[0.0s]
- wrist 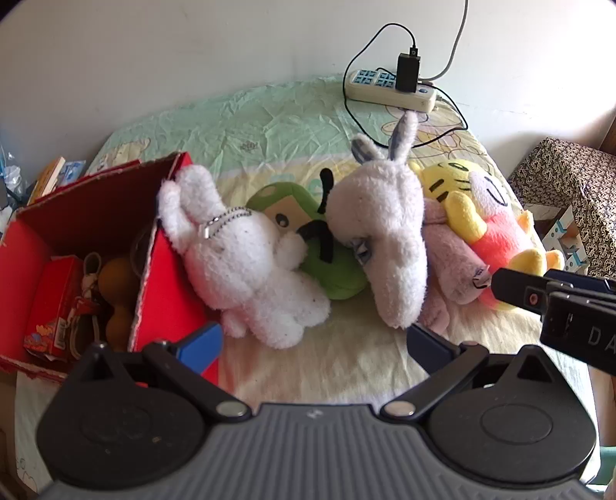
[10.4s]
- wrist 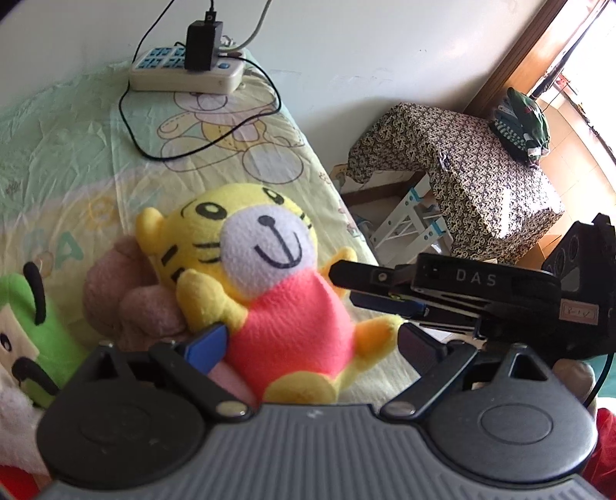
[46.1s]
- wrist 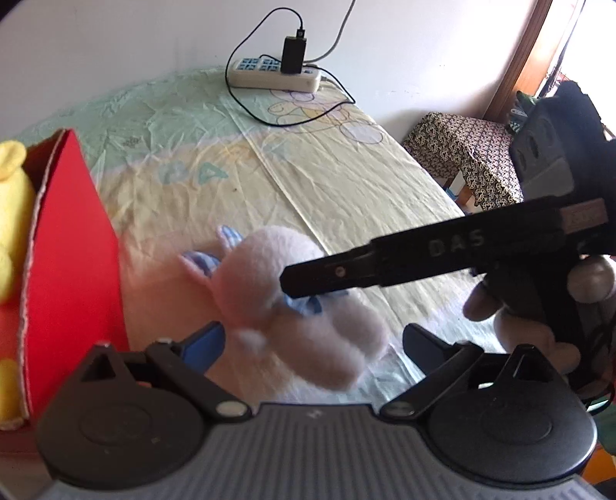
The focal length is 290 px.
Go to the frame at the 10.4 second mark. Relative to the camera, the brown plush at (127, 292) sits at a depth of 143 mm.
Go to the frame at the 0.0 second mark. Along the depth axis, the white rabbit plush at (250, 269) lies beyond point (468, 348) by 107 mm.
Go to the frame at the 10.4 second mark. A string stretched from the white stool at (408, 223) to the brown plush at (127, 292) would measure 985 mm.
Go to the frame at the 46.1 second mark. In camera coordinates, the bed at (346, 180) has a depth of 329 mm.
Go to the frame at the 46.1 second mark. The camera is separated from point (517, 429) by 44 mm.
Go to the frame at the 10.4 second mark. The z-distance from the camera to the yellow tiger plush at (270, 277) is 149 mm.
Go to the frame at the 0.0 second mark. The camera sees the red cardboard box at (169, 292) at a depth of 174 mm.
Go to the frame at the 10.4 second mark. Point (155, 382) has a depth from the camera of 82 mm.
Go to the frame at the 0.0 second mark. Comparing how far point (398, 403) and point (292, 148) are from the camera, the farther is point (292, 148).
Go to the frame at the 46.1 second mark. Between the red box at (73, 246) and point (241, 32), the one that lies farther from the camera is point (241, 32).
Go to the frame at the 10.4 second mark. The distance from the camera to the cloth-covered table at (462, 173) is 644 mm.
